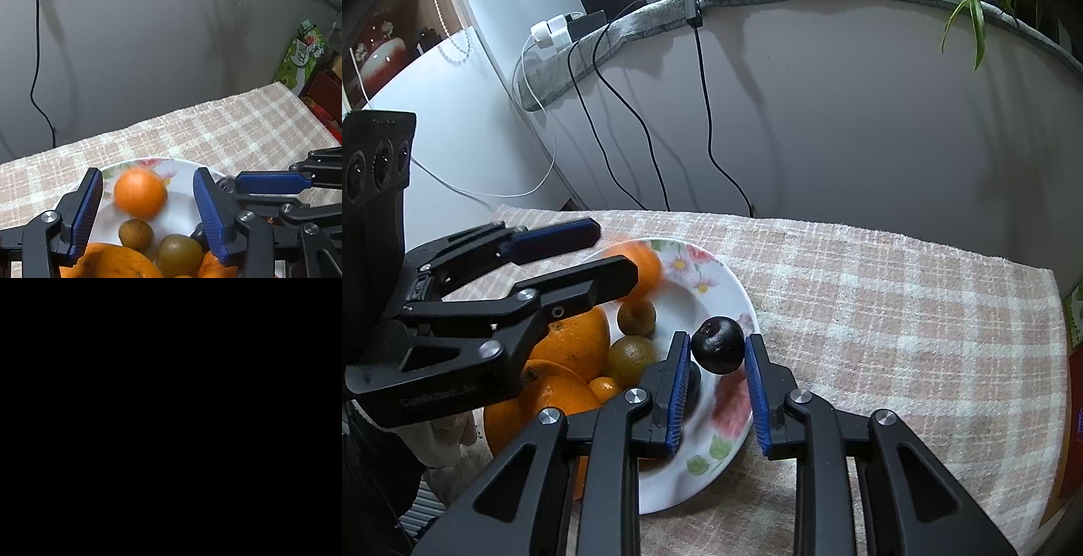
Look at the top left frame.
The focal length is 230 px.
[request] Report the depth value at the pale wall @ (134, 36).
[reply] about 35.8 centimetres
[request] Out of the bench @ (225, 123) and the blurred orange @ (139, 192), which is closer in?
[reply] the blurred orange
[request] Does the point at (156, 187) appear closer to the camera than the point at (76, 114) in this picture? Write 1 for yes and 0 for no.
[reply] 1
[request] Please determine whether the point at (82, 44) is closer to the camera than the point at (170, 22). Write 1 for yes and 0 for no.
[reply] 1
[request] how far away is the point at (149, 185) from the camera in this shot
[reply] about 16.0 centimetres
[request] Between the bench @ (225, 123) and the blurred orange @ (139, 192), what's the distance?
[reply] about 16.6 centimetres
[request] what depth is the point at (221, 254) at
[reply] about 7.2 centimetres
